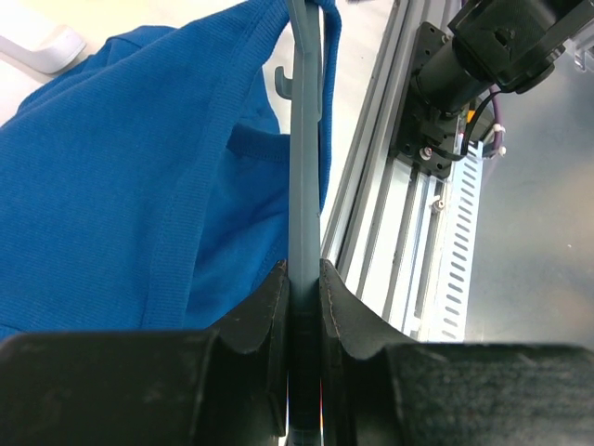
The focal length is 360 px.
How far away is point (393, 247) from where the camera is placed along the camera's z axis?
0.33 metres

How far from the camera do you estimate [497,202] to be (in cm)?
40.1

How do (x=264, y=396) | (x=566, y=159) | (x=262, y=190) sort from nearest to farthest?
(x=264, y=396) < (x=262, y=190) < (x=566, y=159)

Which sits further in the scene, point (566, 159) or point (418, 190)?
point (566, 159)

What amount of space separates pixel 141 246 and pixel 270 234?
7.8 centimetres

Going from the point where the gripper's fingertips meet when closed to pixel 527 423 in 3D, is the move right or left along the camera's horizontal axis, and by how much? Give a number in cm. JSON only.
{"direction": "right", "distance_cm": 1.7}

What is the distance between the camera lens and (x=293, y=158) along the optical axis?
0.422 feet

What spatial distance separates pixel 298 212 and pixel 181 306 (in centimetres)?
9.6

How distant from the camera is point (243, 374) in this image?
0.05 metres

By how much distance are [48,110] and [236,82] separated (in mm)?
108

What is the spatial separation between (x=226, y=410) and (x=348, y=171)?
0.980 feet

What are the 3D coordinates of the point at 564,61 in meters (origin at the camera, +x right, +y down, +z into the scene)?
(0.411, -0.252, 0.560)

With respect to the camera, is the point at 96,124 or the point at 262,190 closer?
the point at 96,124

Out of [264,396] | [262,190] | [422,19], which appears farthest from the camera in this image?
[422,19]

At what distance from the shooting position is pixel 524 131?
0.46 m

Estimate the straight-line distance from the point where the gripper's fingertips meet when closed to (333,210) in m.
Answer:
0.17

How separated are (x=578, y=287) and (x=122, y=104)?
0.49m

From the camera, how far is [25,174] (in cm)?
19.4

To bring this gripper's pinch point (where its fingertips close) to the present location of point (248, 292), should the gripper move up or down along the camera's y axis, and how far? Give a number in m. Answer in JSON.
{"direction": "down", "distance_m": 0.025}

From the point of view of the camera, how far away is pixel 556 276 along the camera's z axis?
40.3 cm

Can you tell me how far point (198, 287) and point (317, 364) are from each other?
13.3 cm

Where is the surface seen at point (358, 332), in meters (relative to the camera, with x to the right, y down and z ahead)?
(0.012, 0.023, 0.078)

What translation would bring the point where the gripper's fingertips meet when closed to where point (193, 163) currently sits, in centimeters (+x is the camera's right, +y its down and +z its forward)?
(-5.8, -5.0, 4.1)

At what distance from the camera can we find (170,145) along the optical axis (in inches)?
7.90

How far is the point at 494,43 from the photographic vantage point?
291 millimetres

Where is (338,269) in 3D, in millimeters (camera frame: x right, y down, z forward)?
(31, 39, 304)

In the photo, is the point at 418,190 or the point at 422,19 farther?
the point at 422,19
